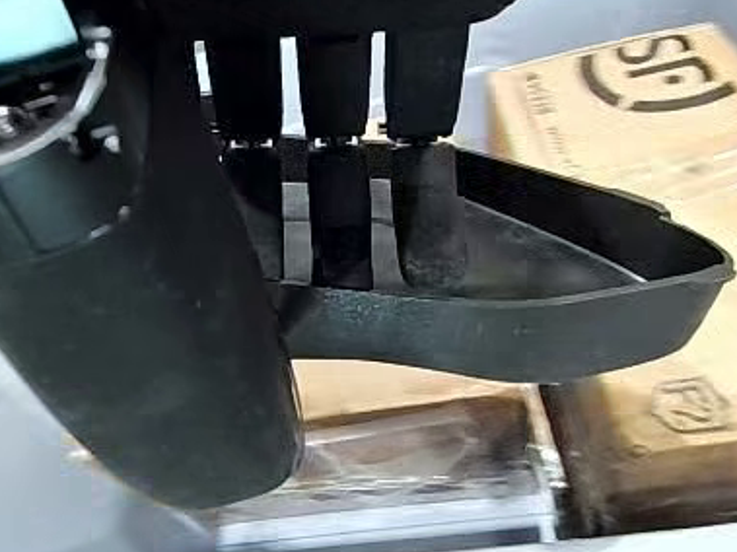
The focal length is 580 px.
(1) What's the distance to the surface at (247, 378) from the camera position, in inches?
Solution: 3.0 in
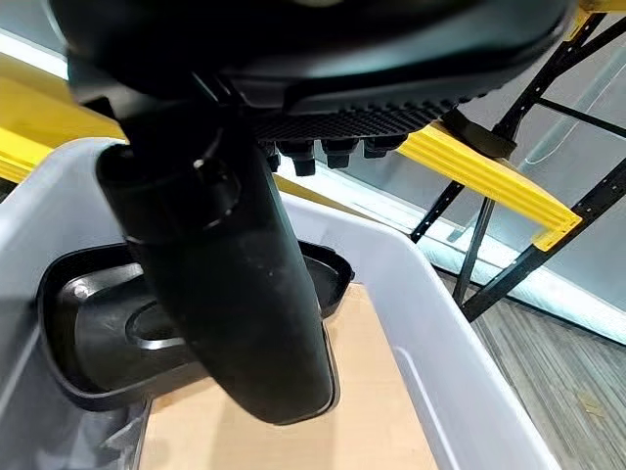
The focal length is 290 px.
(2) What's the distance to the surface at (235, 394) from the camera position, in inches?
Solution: 3.0 in
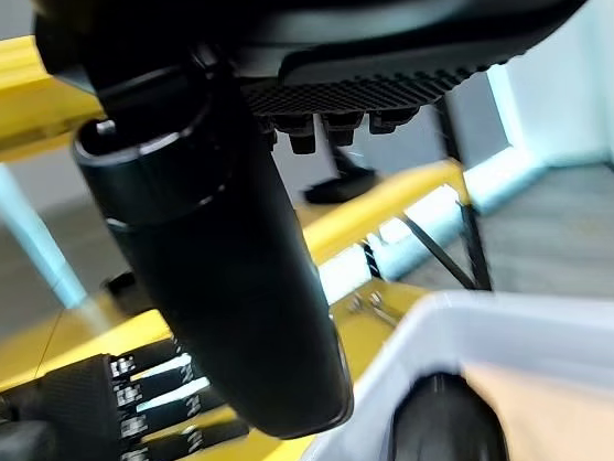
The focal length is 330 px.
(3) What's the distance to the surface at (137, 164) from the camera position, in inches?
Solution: 1.9 in
